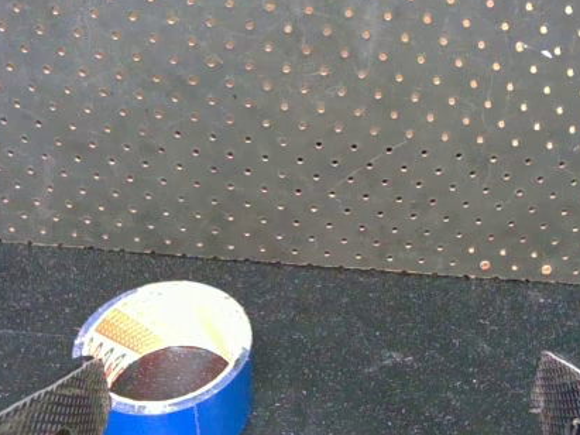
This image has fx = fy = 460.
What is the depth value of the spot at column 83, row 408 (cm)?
Roughly 8.9 cm from the viewpoint.
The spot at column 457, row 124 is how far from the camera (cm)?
It's roughly 31.7 cm from the lens.
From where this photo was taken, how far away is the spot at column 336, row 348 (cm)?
30.2 cm, roughly.
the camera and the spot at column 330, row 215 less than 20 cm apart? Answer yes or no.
no
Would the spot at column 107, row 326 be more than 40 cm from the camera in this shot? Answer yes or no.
no
